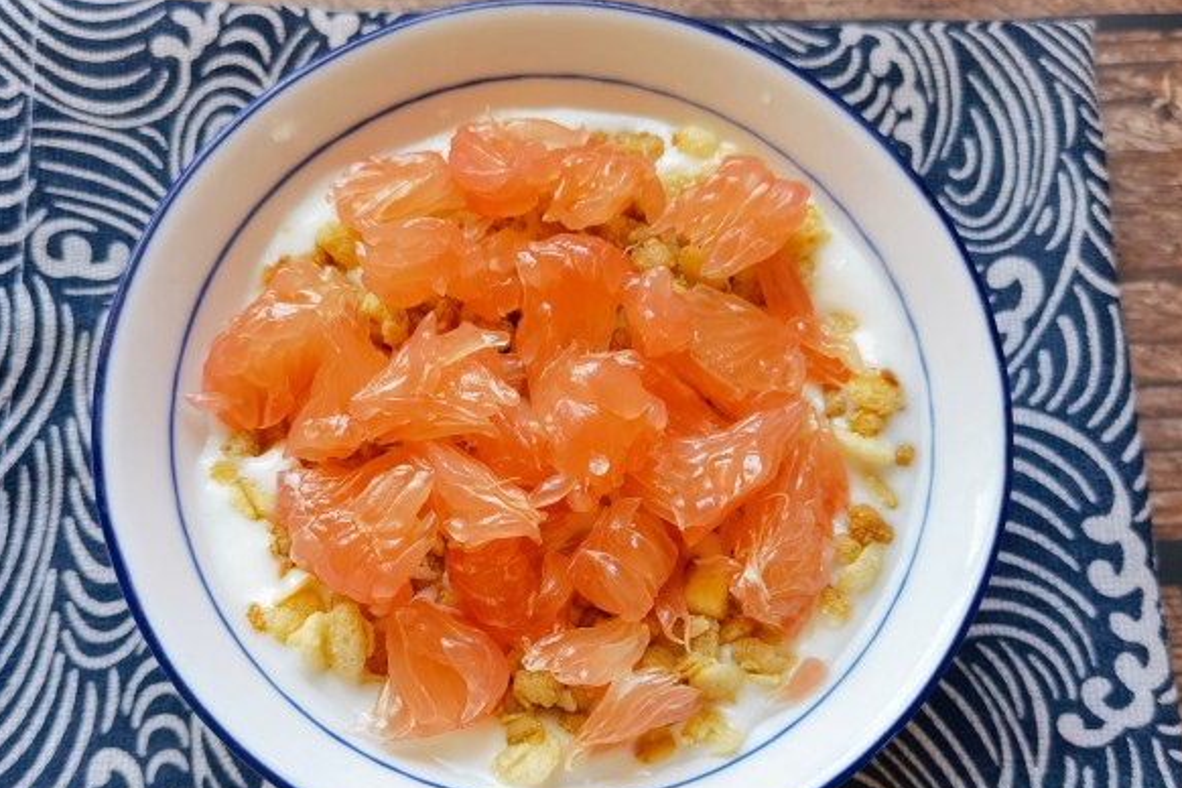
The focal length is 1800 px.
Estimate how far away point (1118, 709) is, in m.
0.333
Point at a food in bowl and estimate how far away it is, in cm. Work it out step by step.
Pixel: (559, 443)
Edges: (218, 334), (888, 541)
Size in pixels = sqrt((888 - 218)**2 + (541 - 334)**2) = 701 px
Real size ~ 12.1 cm
Depth = focal length * real size / size in pixels = 1800 * 12.1 / 701 = 31.1 cm
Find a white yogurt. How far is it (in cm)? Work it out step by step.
Pixel: (480, 742)
Edges: (254, 657), (918, 370)
Size in pixels = sqrt((918 - 254)**2 + (657 - 370)**2) = 723 px
Real size ~ 12.8 cm
Depth = focal length * real size / size in pixels = 1800 * 12.8 / 723 = 31.9 cm
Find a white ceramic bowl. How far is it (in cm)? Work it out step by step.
Pixel: (421, 106)
Edges: (112, 342), (998, 529)
Size in pixels = sqrt((998 - 112)**2 + (529 - 342)**2) = 906 px
Real size ~ 15.9 cm
Depth = focal length * real size / size in pixels = 1800 * 15.9 / 906 = 31.6 cm
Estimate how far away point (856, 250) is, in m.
0.327
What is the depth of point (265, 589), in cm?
31.8
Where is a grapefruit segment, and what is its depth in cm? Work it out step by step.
Pixel: (791, 533)
Edges: (764, 622), (823, 423)
Size in pixels = sqrt((823 - 764)**2 + (622 - 423)**2) = 208 px
Real size ~ 3.5 cm
Depth = focal length * real size / size in pixels = 1800 * 3.5 / 208 = 30.3 cm
